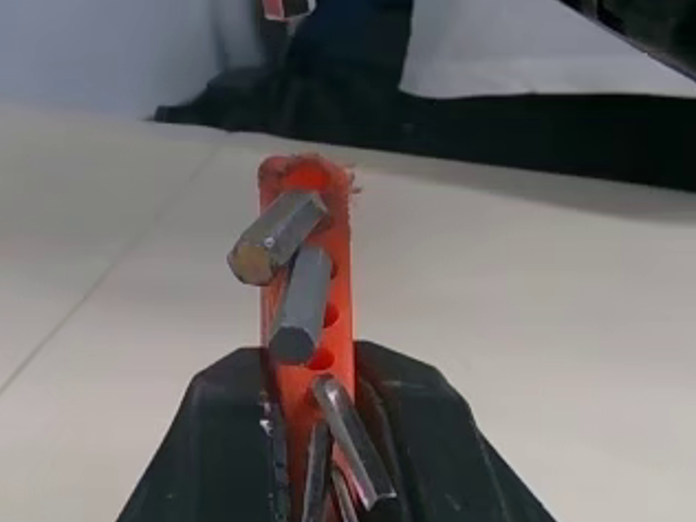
[request] 4 cm: is point column 241, row 417 farther than that from the camera?
A) Yes
B) No
[reply] A)
[request] camera to point column 531, row 520 distance pls
A) 2.1 cm
B) 7.1 cm
C) 12.9 cm
D) 3.9 cm
[reply] B)
[request] Taking depth into account, what's the distance between point column 401, row 457 and point column 155, row 492?
[reply] 2.1 cm
[request] From where this photo was taken, how far away is point column 267, row 423?
A) 7.6 cm
B) 4.3 cm
[reply] A)
[request] Looking at this photo, is point column 401, row 457 or point column 492, row 95 farther from where the picture was taken?
A) point column 401, row 457
B) point column 492, row 95
[reply] B)
[request] What's the straight distance from point column 531, row 520 over to point column 241, row 417?
A) 1.2 cm
B) 2.5 cm
[reply] B)
[request] Work out how far point column 238, row 410 is from the camera's viewpoint.
A) 7.7 cm
B) 4.2 cm
[reply] A)
